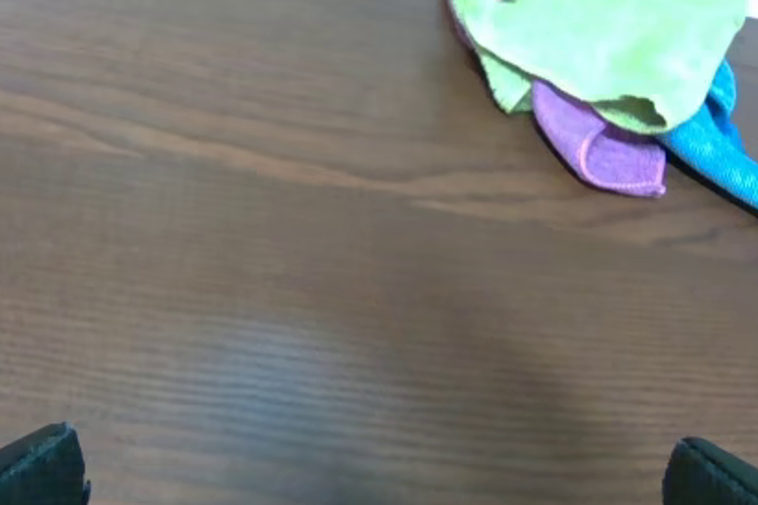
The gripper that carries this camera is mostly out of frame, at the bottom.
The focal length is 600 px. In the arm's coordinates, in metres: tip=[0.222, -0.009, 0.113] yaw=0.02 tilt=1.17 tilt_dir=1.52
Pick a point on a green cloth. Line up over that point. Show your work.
Green cloth: at (620, 21)
Going straight down, the gripper lands: below the picture
Gap right in the picture ≈ 0.157 m
Gap up in the picture ≈ 0.310 m
Picture right, in the arm's axes = (cos(yaw), sin(yaw)) = (cos(0.02), sin(0.02)) = (1.000, 0.020)
Picture up, in the arm's axes = (-sin(yaw), cos(yaw)) = (-0.020, 1.000)
Move = gap right × picture right + gap up × picture up = 0.157 × (1.000, 0.020) + 0.310 × (-0.020, 1.000) = (0.151, 0.313) m
Target = tip + move = (0.222, -0.009) + (0.151, 0.313) = (0.373, 0.304) m
Length of the move = √(0.151² + 0.313²) = 0.348 m
Lined up already (within 0.02 m)? 0.348 ≥ 0.02, so no
